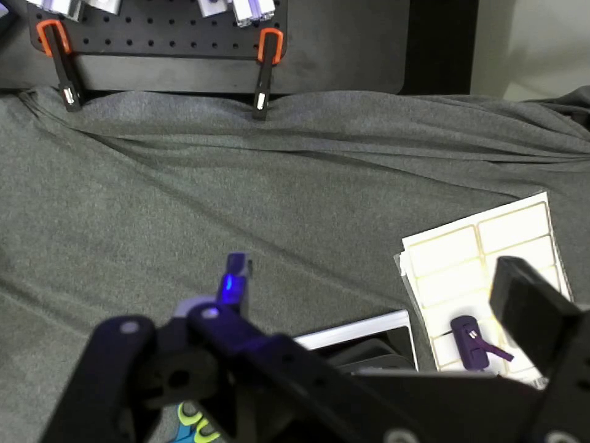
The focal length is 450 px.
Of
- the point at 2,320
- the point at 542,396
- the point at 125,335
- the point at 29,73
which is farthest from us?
the point at 2,320

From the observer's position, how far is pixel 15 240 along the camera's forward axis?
59.3 cm

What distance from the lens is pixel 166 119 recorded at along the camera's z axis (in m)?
0.561

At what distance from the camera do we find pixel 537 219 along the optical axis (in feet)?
2.215

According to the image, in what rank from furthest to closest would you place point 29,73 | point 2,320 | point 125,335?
point 2,320 > point 29,73 > point 125,335

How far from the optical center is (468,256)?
0.676 m

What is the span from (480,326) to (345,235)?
0.264 metres

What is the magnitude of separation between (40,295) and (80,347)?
0.302 ft

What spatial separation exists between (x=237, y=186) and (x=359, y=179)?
16.9cm

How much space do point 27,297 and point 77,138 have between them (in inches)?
9.04

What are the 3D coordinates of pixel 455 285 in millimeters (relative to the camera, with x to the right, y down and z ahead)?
(243, 97, 683)

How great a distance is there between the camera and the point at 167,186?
1.970 feet

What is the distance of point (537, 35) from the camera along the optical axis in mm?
869

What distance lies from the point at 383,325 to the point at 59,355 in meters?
0.466

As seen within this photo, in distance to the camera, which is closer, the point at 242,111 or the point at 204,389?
the point at 204,389

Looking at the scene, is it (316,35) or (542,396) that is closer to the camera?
(542,396)

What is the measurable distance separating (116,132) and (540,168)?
581 mm

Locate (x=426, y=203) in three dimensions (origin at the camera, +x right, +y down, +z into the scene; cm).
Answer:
(18.8, -2.6, 65.0)

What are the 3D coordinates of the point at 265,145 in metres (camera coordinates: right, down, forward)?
(-0.038, -0.100, 0.592)

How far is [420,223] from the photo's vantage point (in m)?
0.656

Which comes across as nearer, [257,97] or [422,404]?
[422,404]

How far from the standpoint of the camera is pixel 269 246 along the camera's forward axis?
63.6 cm

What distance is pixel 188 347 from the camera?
110 mm
